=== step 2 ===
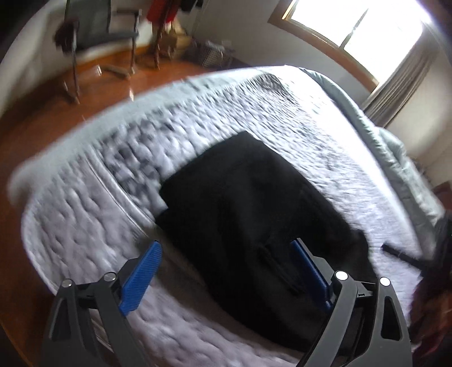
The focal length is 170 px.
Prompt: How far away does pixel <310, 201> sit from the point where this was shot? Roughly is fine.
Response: ~19 centimeters

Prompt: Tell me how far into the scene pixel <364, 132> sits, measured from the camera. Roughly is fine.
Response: ~81 centimeters

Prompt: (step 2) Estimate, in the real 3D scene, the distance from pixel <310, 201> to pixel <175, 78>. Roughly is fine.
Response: ~156 centimeters

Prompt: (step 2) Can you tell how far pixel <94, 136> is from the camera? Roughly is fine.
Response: ~18 centimeters

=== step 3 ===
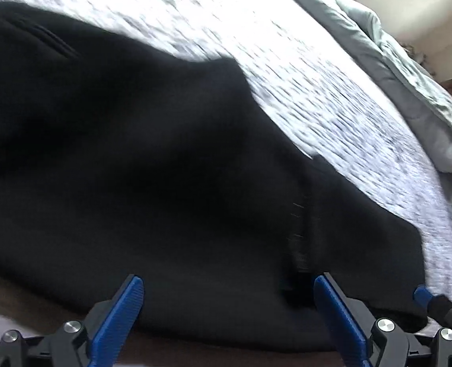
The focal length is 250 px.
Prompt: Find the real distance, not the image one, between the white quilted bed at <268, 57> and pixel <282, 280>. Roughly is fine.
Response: ~34 centimeters

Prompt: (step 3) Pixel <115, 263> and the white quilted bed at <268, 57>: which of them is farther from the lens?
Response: the white quilted bed at <268, 57>

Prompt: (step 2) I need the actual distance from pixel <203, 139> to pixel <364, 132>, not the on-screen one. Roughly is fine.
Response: ~114 centimeters

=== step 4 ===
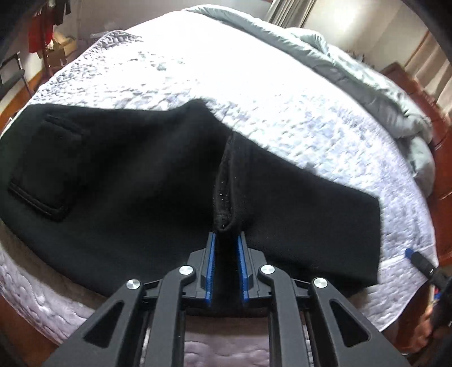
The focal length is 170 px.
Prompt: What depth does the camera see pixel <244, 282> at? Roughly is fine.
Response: ~7 centimeters

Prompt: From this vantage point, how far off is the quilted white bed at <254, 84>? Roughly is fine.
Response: ~34 centimeters

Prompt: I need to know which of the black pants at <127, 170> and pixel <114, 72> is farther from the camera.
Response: pixel <114, 72>

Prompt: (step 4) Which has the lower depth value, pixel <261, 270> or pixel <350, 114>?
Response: pixel <261, 270>

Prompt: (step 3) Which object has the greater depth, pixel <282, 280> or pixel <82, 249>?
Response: pixel <282, 280>

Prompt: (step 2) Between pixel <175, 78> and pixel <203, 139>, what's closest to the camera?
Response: pixel <203, 139>

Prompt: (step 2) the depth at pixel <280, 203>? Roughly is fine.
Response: ~18 centimeters

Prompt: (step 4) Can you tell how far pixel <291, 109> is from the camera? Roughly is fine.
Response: ~32 centimeters

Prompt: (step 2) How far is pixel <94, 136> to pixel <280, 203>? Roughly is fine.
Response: ~26 centimeters

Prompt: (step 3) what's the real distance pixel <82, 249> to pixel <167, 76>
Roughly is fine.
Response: ~15 centimeters

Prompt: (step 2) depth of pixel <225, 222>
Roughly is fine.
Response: ~15 centimeters

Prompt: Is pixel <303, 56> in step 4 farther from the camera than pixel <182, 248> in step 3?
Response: yes

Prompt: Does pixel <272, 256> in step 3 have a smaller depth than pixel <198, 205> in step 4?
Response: no

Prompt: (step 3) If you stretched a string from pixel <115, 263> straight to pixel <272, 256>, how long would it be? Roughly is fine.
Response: ~11 centimeters

